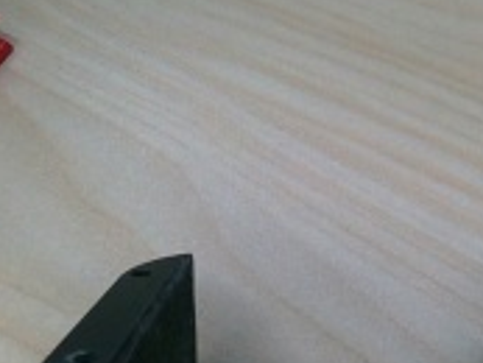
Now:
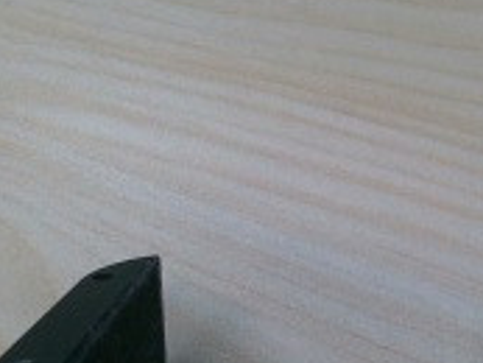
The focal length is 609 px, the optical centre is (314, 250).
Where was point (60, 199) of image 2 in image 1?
[220, 146]
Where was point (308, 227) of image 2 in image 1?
[447, 204]
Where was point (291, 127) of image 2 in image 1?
[434, 108]
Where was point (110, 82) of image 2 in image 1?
[267, 42]
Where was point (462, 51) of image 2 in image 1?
out of view
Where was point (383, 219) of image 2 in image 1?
out of view
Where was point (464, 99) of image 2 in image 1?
out of view
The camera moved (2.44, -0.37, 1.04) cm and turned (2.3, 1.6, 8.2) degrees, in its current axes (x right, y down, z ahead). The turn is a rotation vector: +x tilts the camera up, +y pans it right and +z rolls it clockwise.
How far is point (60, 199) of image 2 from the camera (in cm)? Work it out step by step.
Same point in image 1: (220, 146)
Lens distortion: small
Without the rotation = (220, 146) rotated by (-2.3, -1.6, -8.2) degrees = (191, 186)
Shift in x = 191 - 60 = 131 px
Pixels from centre = 191 - 314 = -123 px
Depth = (focal length · move right - pixels from centre · move ahead) / shift = (609 · 2.44 - (-123) · 1.04) / 131 = (1485.96 - (-127.92)) / 131 = 1613.88 / 131 = 12.3 cm
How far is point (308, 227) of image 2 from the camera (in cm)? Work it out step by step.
Same point in image 1: (447, 204)
Lens distortion: small
Without the rotation = (447, 204) rotated by (-2.3, -1.6, -8.2) degrees = (423, 212)
Shift in x = 423 - 308 = 115 px
Pixels from centre = 423 - 314 = 109 px
Depth = (focal length · move right - pixels from centre · move ahead) / shift = (609 · 2.44 - 109 · 1.04) / 115 = (1485.96 - 113.36) / 115 = 1372.6 / 115 = 11.9 cm
